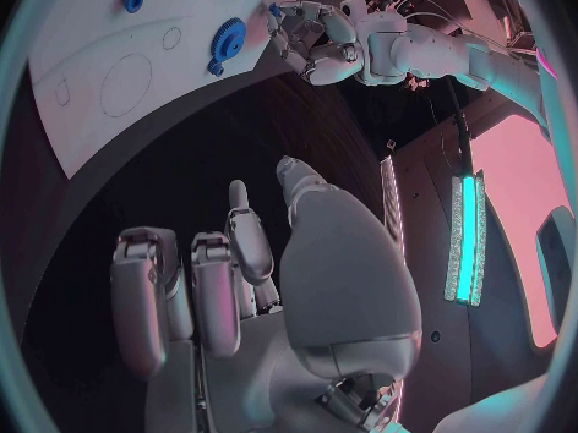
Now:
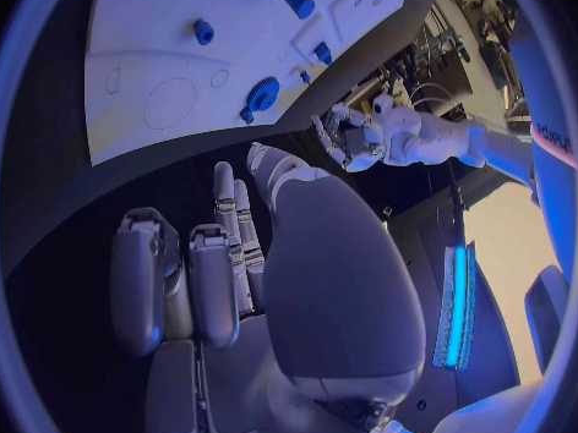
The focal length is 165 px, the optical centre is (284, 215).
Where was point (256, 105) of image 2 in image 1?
[222, 54]
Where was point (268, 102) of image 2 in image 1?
[235, 46]
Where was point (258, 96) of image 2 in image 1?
[222, 42]
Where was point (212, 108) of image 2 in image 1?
[174, 72]
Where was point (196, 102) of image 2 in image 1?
[153, 72]
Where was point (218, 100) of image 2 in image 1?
[178, 62]
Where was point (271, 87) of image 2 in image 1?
[235, 29]
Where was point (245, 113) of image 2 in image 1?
[213, 65]
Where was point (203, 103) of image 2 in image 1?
[162, 70]
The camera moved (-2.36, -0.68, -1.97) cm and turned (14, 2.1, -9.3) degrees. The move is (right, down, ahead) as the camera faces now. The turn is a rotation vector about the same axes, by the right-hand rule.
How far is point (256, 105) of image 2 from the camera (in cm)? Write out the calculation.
Match in image 1: (222, 54)
Lens distortion: too large to triangulate
Depth ~ 24.9 cm
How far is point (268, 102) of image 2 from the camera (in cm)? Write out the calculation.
Match in image 1: (235, 46)
Lens distortion: too large to triangulate
Depth ~ 25.5 cm
